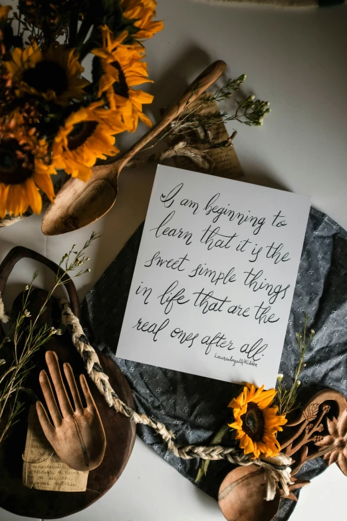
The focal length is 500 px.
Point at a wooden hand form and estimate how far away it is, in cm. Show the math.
Pixel: (69, 421)
Endpoints: (46, 352), (89, 469)
Size in the image = √((89 - 46)² + (469 - 352)²) = 125 px
Actual size ≈ 15.5 cm
Depth = focal length · actual size / size in the image = 500 · 15.5 / 125 = 62.0 cm
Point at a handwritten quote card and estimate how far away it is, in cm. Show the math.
Pixel: (215, 277)
Endpoints: (193, 373), (234, 181)
Size in the image = √((234 - 193)² + (373 - 181)²) = 196 px
Actual size ≈ 25.7 cm
Depth = focal length · actual size / size in the image = 500 · 25.7 / 196 = 65.6 cm
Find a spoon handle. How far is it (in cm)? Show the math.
Pixel: (177, 106)
Endpoints: (117, 170), (223, 61)
Size in the image = √((223 - 117)² + (170 - 61)²) = 152 px
Actual size ≈ 19.2 cm
Depth = focal length · actual size / size in the image = 500 · 19.2 / 152 = 63.2 cm
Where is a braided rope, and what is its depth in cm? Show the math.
Pixel: (187, 452)
Endpoints: (63, 322), (286, 494)
Size in the image = √((286 - 63)² + (494 - 322)²) = 282 px
Actual size ≈ 35.9 cm
Depth = focal length · actual size / size in the image = 500 · 35.9 / 282 = 63.7 cm
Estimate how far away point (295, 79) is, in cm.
66.7
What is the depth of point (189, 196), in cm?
65.6
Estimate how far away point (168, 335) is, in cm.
65.8
